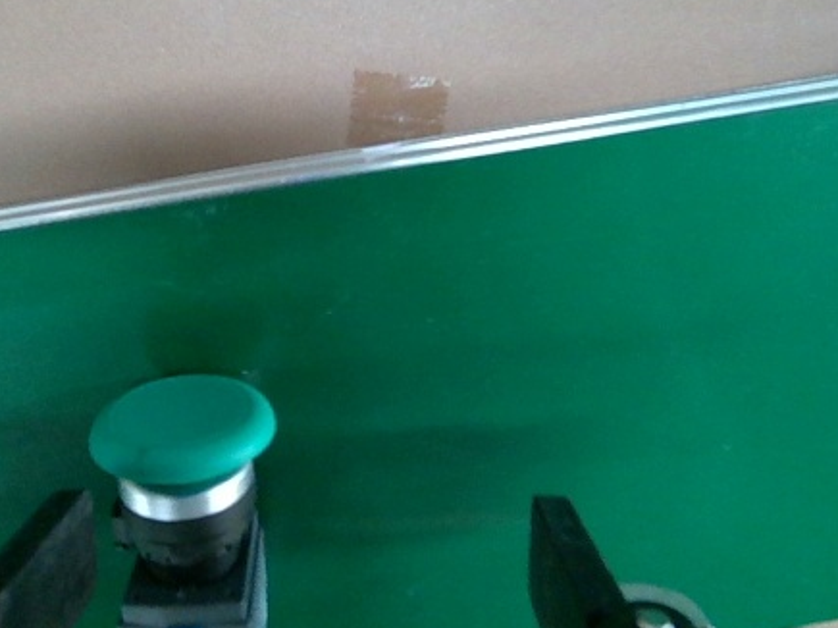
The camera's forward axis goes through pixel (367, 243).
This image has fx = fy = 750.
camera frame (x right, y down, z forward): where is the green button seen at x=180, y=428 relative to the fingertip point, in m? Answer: (-0.028, -0.021, -0.008)
